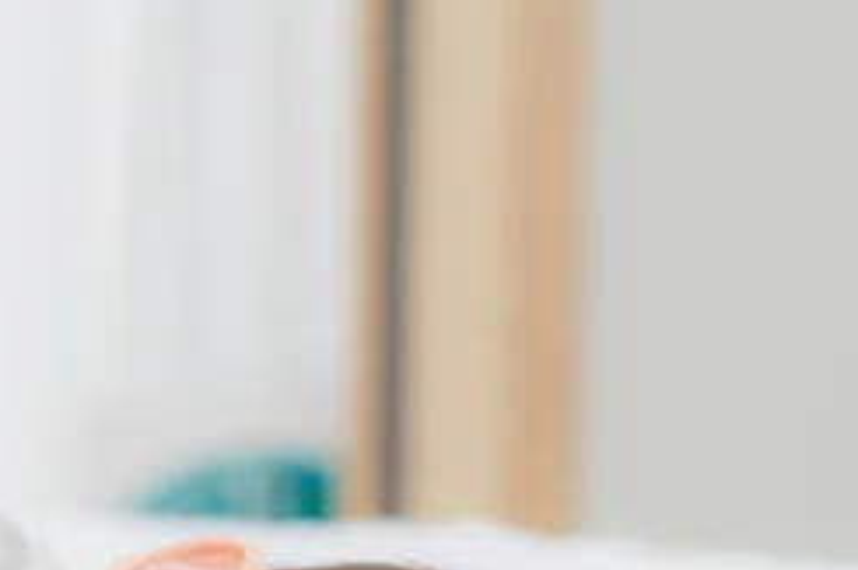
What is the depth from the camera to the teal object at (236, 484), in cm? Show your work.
Edge pixels: (137, 502), (333, 502)
Real size across the view ≈ 23.1 cm
Size in pixels = 333 - 137 = 196 px
Focal length ≈ 2970 px
Distance = focal length * real size / size in pixels = 2970 * 23.1 / 196 = 350.0 cm
